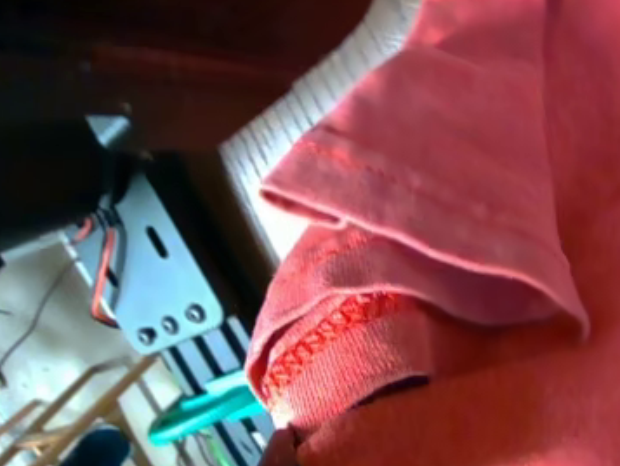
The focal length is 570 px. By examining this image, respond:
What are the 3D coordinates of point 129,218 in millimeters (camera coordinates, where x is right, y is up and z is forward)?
(-77, 6, 240)

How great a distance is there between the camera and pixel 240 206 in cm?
24.6

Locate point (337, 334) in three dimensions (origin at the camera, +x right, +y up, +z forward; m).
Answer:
(0.005, -0.017, 0.094)

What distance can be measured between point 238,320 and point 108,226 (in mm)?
69

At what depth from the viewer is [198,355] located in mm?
258

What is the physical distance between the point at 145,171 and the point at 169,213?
0.019 metres

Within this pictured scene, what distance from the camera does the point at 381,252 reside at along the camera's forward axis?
103 millimetres

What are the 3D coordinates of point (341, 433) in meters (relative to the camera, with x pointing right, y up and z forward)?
(0.005, -0.029, 0.081)

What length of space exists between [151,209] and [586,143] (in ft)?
0.534

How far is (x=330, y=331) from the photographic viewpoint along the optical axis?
94 millimetres

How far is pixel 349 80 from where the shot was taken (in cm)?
20.6

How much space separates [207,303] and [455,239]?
0.153 metres

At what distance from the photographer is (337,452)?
0.251ft

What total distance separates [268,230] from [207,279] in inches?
1.30

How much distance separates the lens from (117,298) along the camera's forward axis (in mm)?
257

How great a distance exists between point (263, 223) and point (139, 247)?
2.13 inches

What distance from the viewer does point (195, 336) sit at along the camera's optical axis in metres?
0.251

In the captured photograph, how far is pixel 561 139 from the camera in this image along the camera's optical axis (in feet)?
0.533
